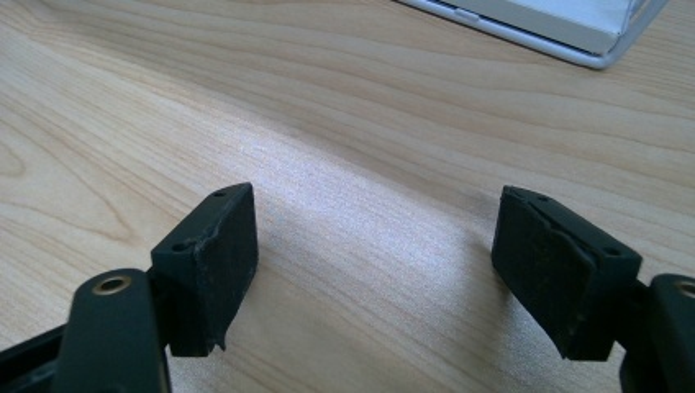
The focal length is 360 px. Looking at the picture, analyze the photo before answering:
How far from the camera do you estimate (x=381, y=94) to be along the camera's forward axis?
0.135m

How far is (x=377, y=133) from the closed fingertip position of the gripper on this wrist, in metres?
0.032

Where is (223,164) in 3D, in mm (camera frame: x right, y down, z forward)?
(-42, -11, 120)

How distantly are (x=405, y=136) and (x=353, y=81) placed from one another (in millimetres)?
33

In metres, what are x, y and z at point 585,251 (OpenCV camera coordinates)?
(0.041, 0.010, 0.061)

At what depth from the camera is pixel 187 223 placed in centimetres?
7.2

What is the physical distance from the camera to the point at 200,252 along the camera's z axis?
0.210 feet

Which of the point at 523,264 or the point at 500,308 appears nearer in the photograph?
the point at 523,264

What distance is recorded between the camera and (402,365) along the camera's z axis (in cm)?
9.1

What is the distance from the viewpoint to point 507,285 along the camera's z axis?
96 mm

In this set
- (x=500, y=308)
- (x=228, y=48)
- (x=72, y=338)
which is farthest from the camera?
(x=228, y=48)

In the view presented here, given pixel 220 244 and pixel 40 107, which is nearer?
pixel 220 244

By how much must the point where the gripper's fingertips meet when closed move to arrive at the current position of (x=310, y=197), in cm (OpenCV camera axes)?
(-2.0, -0.6, 0.2)

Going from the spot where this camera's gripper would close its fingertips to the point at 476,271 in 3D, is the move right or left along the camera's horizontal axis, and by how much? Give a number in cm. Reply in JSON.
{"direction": "right", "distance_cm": 2.9}

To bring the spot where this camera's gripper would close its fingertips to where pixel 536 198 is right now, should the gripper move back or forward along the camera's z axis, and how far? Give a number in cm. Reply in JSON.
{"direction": "back", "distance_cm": 3.4}

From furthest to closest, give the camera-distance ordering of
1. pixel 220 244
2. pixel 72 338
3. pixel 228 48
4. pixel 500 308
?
pixel 228 48, pixel 500 308, pixel 220 244, pixel 72 338

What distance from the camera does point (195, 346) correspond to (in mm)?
67

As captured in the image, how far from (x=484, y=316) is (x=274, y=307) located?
58 millimetres

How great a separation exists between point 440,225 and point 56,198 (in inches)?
4.81

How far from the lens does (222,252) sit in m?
0.072

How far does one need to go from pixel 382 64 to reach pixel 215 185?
0.263ft

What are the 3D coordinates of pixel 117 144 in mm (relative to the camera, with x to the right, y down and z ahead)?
(-80, -18, 124)

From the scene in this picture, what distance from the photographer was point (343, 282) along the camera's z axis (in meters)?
0.101

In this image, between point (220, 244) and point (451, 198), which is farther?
point (451, 198)

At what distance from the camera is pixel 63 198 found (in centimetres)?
11.3

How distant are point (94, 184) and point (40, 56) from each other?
0.242ft
